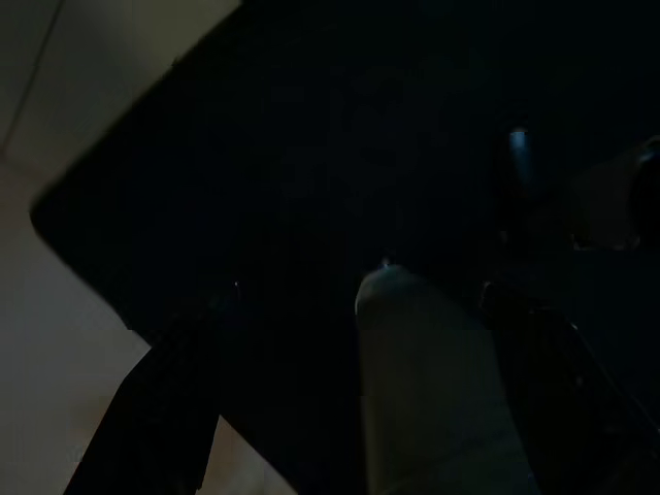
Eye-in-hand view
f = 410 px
1. Where along the depth axis is the point at [36, 53], counting from the camera?
1: 64.2 cm
2: 140.9 cm
1
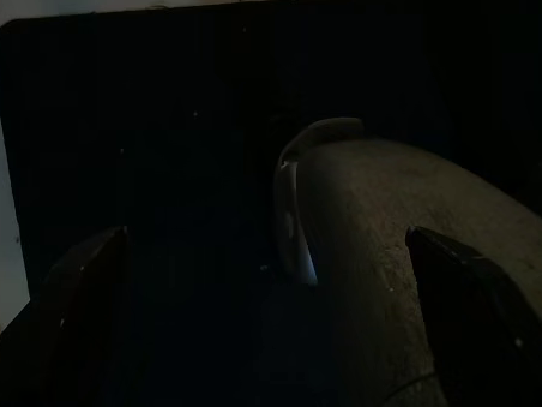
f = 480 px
2. Where along the depth axis is the point at [214, 175], counting from the camera?
1: 511.5 cm
2: 252.8 cm
3: 61.7 cm
4: 124.9 cm
3
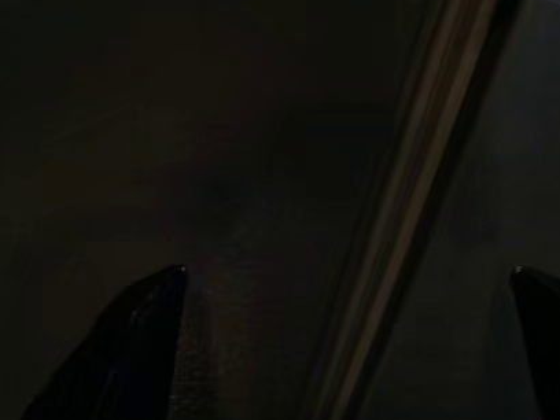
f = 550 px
3. Where along the depth axis is the point at [284, 335], counting from the camera?
1: 8.3 cm
2: 13.7 cm
2
